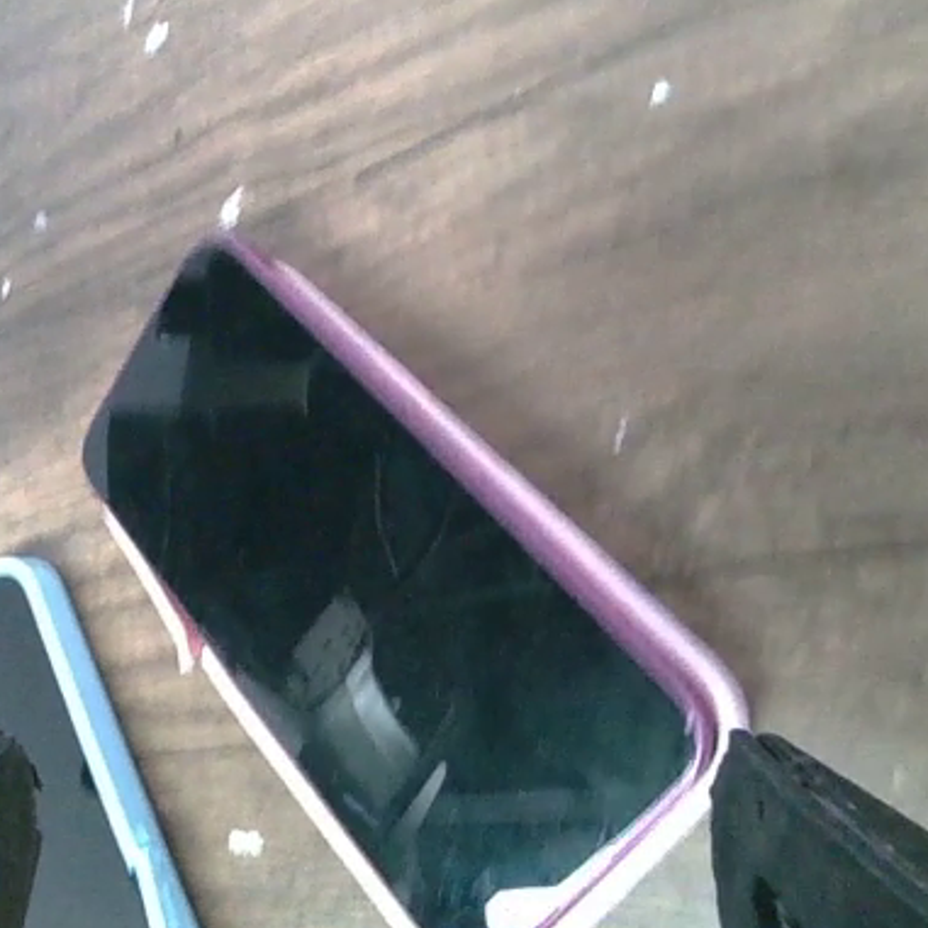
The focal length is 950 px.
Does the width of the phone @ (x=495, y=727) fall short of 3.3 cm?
no
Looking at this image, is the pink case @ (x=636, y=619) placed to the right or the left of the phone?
right
